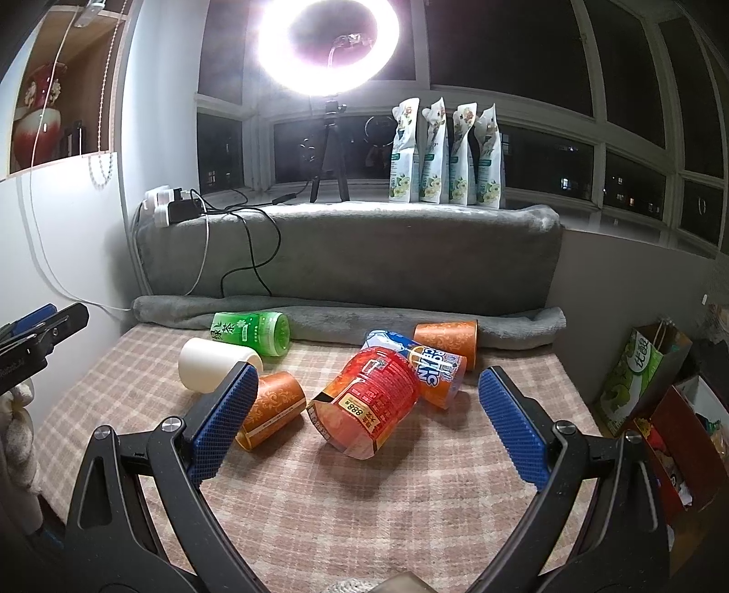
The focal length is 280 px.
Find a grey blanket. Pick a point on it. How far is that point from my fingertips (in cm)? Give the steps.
Where the fingertips would meet: at (368, 366), depth ≈ 12.9 cm
Grey blanket: at (315, 319), depth ≈ 42.1 cm
Forward = object depth - fingertip depth = 42.1 - 12.9 = 29.2 cm
Right of the fingertips ≈ -7.9 cm
Down from the fingertips ≈ 1.1 cm
Total distance = √(forward² + right² + down²) = √(29.2² + (-7.9)² + 1.1²) = 30.3 cm
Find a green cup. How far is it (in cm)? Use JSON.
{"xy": [264, 332], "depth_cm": 36.6}
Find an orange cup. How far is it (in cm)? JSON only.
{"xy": [456, 338], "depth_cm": 33.6}
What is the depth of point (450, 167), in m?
0.525
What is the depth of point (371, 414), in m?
0.219
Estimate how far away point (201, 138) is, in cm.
73.0
